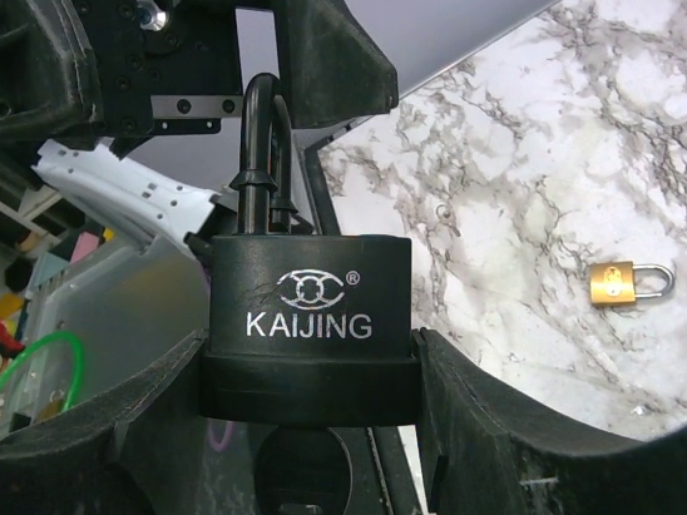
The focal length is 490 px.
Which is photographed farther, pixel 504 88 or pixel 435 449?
pixel 504 88

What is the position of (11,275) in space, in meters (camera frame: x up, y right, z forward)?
(-0.092, -1.745, 2.547)

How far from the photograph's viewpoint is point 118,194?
477 mm

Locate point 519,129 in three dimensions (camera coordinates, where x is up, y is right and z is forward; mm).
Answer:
(139, 192, 540)

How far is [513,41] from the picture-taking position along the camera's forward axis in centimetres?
62.5

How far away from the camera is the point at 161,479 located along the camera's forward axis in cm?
8.8

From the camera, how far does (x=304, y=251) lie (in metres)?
0.121

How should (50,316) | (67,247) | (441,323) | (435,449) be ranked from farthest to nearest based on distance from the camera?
(67,247)
(50,316)
(441,323)
(435,449)

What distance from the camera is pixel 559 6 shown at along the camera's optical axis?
0.617m

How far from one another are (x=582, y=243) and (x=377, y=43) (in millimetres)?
405

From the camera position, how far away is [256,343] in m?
0.121

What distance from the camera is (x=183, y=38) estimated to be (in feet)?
0.672

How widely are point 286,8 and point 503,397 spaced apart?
167mm

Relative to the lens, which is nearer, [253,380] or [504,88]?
[253,380]

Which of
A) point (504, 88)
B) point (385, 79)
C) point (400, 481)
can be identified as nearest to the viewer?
point (385, 79)

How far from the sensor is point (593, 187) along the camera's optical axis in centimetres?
45.5

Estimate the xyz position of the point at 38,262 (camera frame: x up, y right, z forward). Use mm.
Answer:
(-25, -1528, 2428)

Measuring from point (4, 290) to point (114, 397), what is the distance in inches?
116.78

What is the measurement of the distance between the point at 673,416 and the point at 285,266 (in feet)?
1.093

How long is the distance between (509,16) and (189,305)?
23.14 inches

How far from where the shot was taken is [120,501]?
0.072 metres

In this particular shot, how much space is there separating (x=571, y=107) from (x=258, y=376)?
51.3cm
